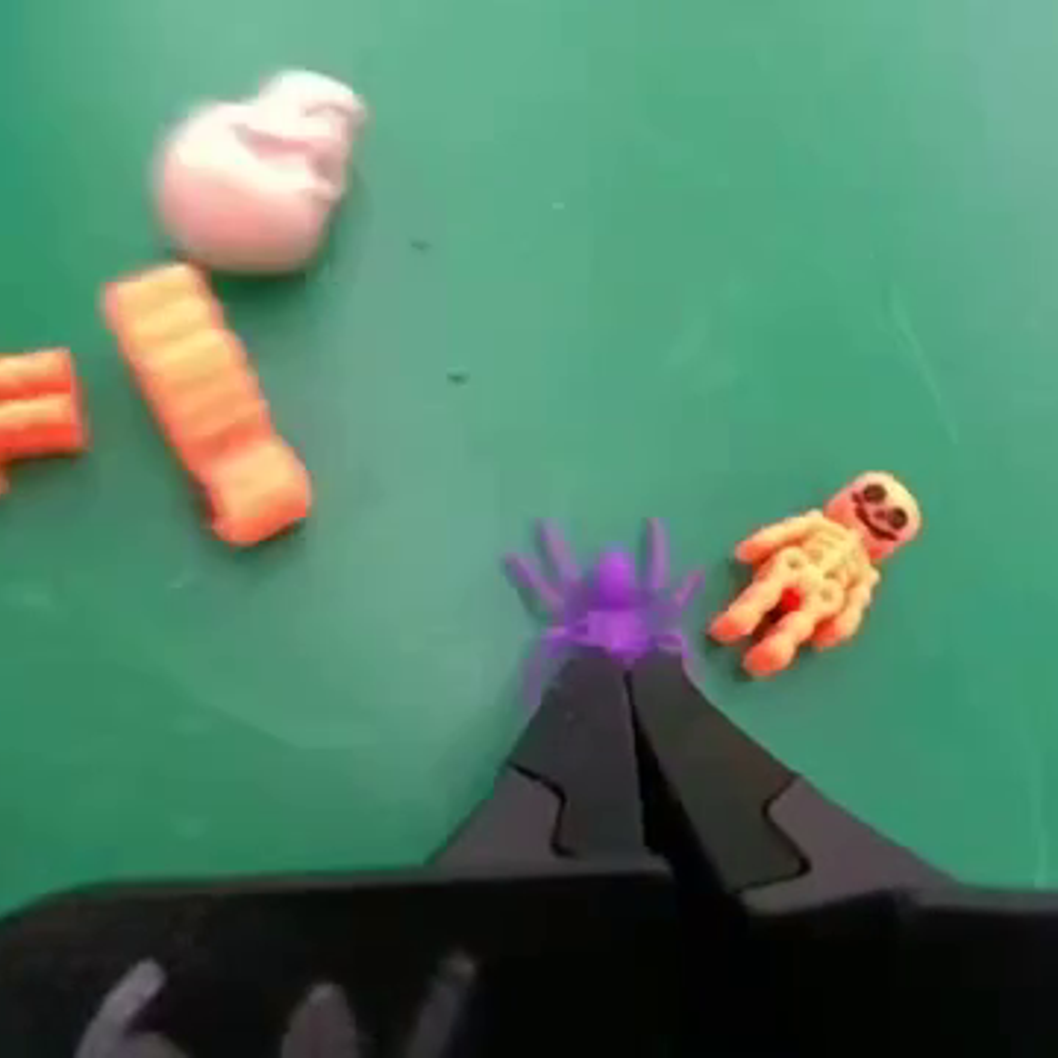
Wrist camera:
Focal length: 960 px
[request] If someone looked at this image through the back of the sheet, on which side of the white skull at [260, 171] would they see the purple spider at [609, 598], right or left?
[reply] Left
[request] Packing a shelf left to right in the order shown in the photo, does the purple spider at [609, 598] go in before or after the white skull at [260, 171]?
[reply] After
